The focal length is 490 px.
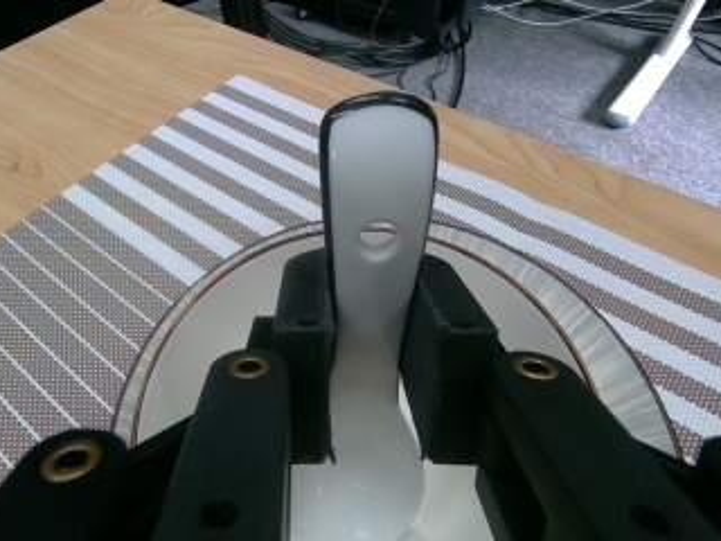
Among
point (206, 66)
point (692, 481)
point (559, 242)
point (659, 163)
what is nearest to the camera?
point (692, 481)

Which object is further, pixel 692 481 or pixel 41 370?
pixel 41 370

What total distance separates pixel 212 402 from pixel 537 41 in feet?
5.867

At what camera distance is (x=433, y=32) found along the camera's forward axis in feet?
4.731

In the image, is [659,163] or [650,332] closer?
[650,332]

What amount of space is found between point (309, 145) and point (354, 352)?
0.731ft

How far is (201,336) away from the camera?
0.432ft

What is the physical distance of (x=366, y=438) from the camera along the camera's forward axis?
103 mm

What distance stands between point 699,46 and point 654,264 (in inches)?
67.46

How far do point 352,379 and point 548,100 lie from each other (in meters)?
1.479

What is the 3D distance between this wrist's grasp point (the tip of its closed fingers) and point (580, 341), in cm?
11.4

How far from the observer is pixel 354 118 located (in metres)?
0.077

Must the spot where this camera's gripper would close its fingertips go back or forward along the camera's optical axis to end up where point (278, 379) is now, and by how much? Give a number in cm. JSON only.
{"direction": "back", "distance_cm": 4.4}

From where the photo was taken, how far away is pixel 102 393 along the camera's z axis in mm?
196

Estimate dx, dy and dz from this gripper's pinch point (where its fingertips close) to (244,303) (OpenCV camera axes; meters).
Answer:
(-0.033, 0.003, 0.030)

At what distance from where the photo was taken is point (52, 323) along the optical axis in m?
0.215

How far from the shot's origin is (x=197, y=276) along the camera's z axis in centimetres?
23.5

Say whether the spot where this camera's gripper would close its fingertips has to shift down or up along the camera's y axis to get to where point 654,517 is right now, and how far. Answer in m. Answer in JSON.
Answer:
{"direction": "down", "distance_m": 0.018}

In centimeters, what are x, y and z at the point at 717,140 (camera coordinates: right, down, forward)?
(87.8, -32.1, 129.1)

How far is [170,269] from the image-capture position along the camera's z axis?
23.7 centimetres

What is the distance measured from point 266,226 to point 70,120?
17.2cm

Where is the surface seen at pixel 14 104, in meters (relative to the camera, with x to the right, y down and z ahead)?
(-0.243, -0.117, 0.320)

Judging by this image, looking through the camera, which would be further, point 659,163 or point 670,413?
point 659,163

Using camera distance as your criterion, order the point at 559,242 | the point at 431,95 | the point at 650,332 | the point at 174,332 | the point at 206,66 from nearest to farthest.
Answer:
the point at 174,332 < the point at 650,332 < the point at 559,242 < the point at 206,66 < the point at 431,95

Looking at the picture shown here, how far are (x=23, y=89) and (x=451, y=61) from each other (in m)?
1.369

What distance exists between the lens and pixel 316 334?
76 mm

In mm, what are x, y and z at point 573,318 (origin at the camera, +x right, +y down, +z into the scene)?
(79, 18, 192)
